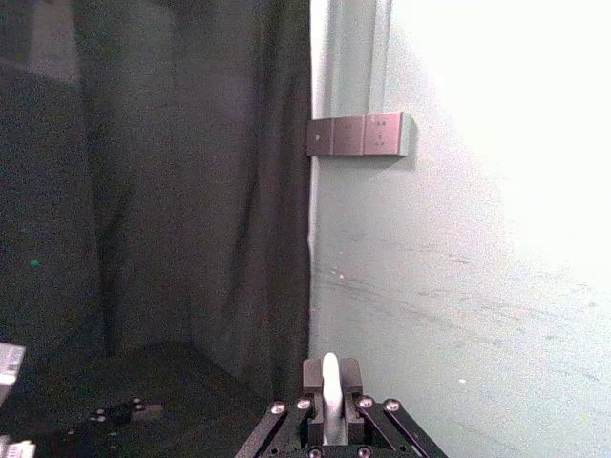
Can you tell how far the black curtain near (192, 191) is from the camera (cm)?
Roughly 87.6 cm.
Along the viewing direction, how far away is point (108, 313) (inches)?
Maybe 32.8 in.
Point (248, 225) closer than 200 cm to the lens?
yes
